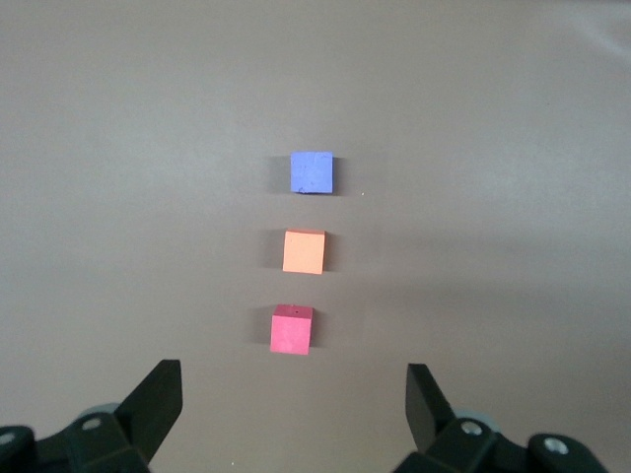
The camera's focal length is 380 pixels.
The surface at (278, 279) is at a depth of 0.644 metres.
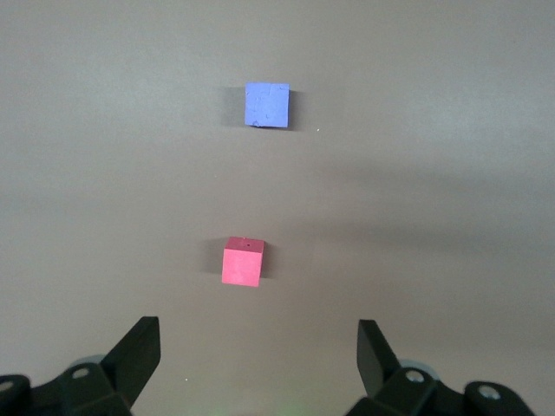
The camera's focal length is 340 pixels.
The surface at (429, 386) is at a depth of 0.101 metres.
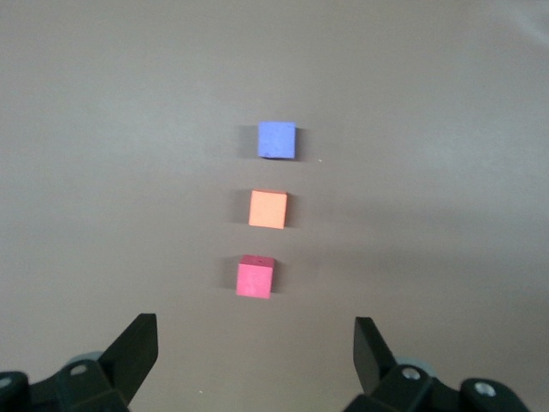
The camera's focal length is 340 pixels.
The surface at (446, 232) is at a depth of 0.634 metres.
